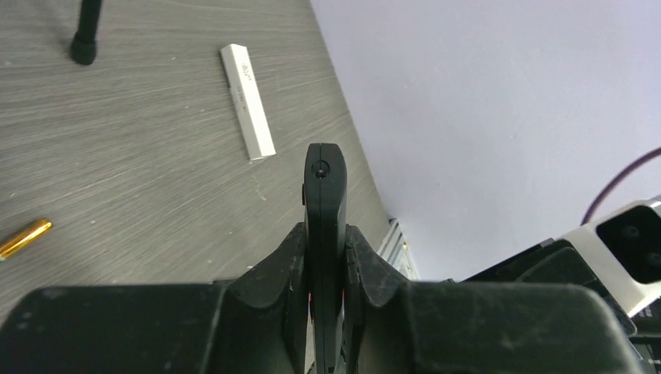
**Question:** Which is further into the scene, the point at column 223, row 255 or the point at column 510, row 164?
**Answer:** The point at column 510, row 164.

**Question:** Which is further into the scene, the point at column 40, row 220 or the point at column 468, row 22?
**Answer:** The point at column 468, row 22.

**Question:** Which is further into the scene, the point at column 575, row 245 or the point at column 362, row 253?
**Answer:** The point at column 575, row 245.

